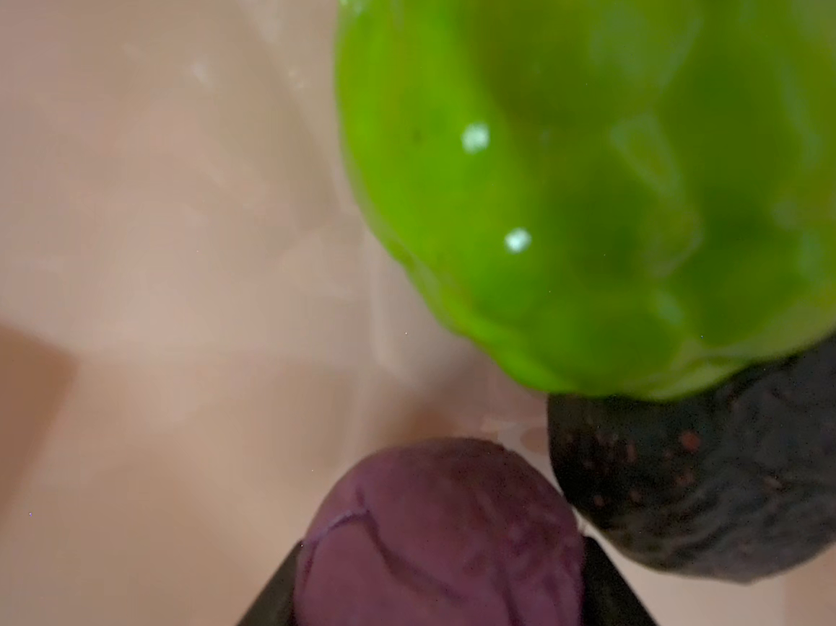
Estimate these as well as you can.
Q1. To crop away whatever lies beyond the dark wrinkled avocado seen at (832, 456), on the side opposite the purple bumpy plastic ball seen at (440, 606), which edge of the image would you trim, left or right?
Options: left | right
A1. right

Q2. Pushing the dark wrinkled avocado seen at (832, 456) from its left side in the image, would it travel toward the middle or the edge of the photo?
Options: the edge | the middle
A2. the edge

